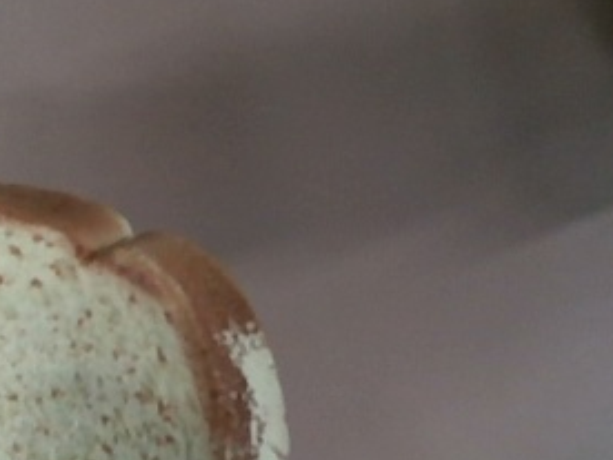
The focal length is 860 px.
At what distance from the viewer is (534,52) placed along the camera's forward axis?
0.482m

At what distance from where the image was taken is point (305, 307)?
0.495m

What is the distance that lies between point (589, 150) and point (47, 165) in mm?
309

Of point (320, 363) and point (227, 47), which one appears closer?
point (227, 47)

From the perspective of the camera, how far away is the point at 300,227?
1.560 feet

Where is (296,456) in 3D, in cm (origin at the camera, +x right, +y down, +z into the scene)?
(-0.7, 14.2, 53.0)

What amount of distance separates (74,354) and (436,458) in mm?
460

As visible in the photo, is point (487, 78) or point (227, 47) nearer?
point (227, 47)

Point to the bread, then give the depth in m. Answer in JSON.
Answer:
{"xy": [23, 387], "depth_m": 0.152}

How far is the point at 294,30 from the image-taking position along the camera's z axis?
43.6 centimetres

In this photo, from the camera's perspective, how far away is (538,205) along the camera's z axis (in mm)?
520

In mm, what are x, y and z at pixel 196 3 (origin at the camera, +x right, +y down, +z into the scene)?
(-53, -108, 416)

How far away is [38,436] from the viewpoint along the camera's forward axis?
153 mm

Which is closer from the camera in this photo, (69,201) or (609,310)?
(69,201)

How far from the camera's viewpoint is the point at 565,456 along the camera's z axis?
0.604 meters

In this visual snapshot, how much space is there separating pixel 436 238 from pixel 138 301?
0.384m

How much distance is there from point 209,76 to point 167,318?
0.311m

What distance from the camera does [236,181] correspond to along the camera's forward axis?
0.454 metres
